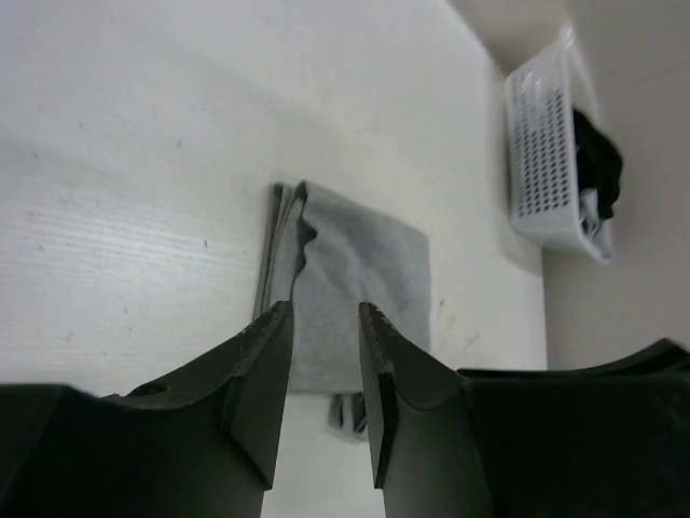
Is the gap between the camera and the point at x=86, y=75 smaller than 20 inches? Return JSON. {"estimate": true}
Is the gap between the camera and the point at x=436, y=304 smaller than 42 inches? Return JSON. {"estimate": true}
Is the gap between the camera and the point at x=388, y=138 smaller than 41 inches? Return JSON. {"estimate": true}
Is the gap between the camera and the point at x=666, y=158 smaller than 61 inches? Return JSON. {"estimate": true}
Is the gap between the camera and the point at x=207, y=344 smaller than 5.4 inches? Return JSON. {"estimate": false}
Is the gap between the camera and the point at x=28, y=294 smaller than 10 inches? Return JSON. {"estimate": true}
